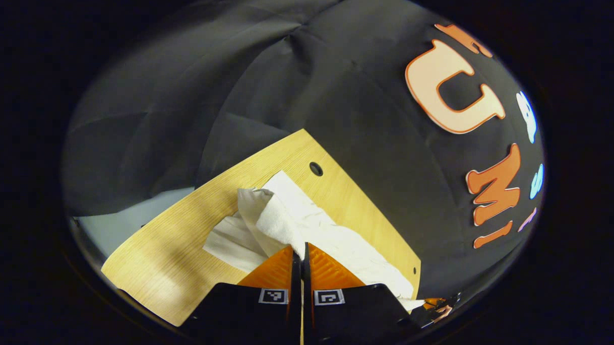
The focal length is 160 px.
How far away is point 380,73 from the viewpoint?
1.204 feet

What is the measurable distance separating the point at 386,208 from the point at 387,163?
0.263m

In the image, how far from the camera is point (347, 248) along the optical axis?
1.253 feet

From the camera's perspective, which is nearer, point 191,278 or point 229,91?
point 191,278

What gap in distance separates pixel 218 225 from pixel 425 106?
0.609 meters

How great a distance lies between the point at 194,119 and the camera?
0.393 meters

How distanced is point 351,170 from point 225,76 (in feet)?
1.950

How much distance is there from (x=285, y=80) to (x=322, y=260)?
1.768 feet

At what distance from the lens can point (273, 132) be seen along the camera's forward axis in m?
0.606

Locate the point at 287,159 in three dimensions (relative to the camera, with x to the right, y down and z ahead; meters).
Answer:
(-0.057, -0.044, 0.472)

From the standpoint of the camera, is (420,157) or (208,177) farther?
(208,177)

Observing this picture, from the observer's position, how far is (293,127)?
2.046 feet

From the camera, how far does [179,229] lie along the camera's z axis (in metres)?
0.178

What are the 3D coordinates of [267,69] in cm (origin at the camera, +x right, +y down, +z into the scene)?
(-11.6, -35.8, 38.5)

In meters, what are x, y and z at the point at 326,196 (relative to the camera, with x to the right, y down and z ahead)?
(0.062, 0.083, 0.488)

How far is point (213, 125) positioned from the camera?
46.4cm

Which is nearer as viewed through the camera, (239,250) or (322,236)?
(239,250)

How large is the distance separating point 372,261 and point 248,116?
27.45 inches

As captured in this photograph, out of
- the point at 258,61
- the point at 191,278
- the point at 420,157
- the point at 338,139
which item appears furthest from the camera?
the point at 338,139

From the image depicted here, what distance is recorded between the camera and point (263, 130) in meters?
0.580

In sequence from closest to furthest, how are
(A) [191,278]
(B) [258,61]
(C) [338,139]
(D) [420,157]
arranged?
(A) [191,278] < (B) [258,61] < (D) [420,157] < (C) [338,139]

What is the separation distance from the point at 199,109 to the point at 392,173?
70.5 centimetres

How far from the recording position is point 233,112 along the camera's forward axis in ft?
1.521
